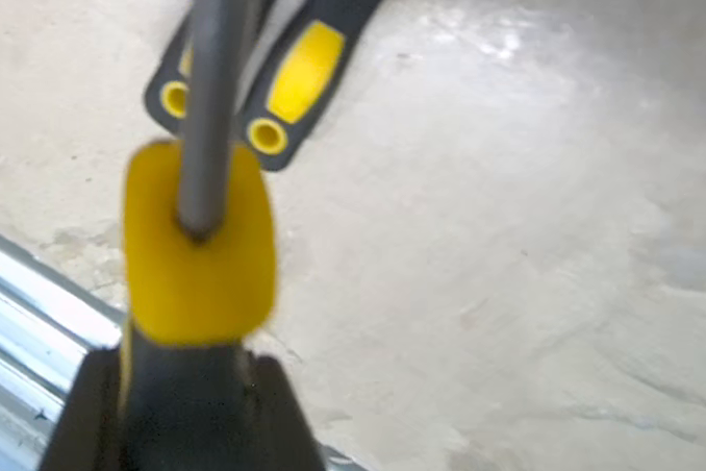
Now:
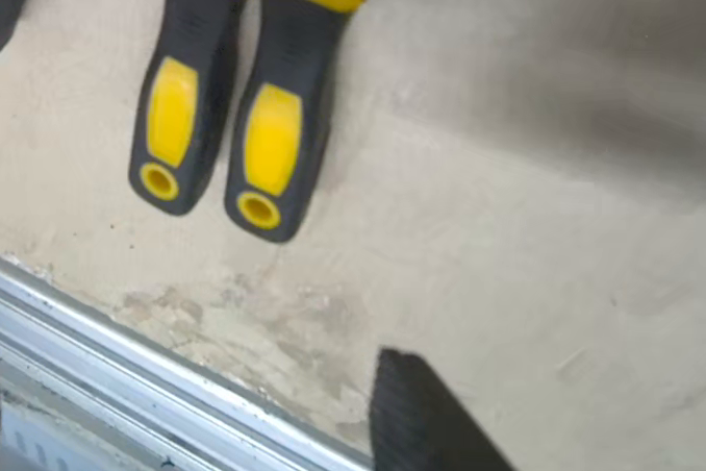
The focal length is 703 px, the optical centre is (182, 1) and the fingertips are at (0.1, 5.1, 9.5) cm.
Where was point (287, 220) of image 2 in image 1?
[288, 149]
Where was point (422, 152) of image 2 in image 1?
[408, 111]
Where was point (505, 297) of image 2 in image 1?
[437, 247]
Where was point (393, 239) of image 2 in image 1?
[356, 187]
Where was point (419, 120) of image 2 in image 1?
[414, 82]
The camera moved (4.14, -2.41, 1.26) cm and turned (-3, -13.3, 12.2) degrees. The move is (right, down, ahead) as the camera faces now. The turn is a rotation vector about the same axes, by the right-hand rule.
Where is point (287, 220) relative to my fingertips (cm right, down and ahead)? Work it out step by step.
Same point in image 1: (288, 149)
Lens distortion: small
Corrected for the turn = (288, 149) rotated by (3, 13.3, -12.2) degrees = (489, 75)
Disparity in x = 489 - 287 = 202 px
Pixels from centre = 489 - 182 = 307 px
Depth = (focal length · move right - pixels from centre · move ahead) / disparity = (703 · 4.14 - 307 · 1.26) / 202 = (2910.42 - 386.82) / 202 = 2523.6 / 202 = 12.5 cm
Right of the camera ≈ 1.9 cm
Down from the camera ≈ 3.6 cm
From the fingertips = (right, down, depth) - fingertips = (1.9, 3.6, 12.5) - (0.1, 5.1, 9.5) = (1.8, -1.5, 3.0) cm
Would closing now pinch that exact spot? no
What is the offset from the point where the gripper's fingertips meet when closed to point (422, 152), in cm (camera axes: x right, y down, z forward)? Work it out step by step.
Same point in image 1: (408, 111)
Lens distortion: small
Corrected for the turn = (408, 111) rotated by (3, 13.3, -12.2) degrees = (621, 10)
Disparity in x = 621 - 422 = 199 px
Pixels from centre = 621 - 182 = 439 px
Depth = (focal length · move right - pixels from centre · move ahead) / disparity = (703 · 4.14 - 439 · 1.26) / 199 = (2910.42 - 553.14) / 199 = 2357.28 / 199 = 11.8 cm
Right of the camera ≈ 4.1 cm
Down from the camera ≈ 2.4 cm
From the fingertips = (right, down, depth) - fingertips = (4.1, 2.4, 11.8) - (0.1, 5.1, 9.5) = (4.0, -2.7, 2.3) cm
Would closing now pinch that exact spot? no
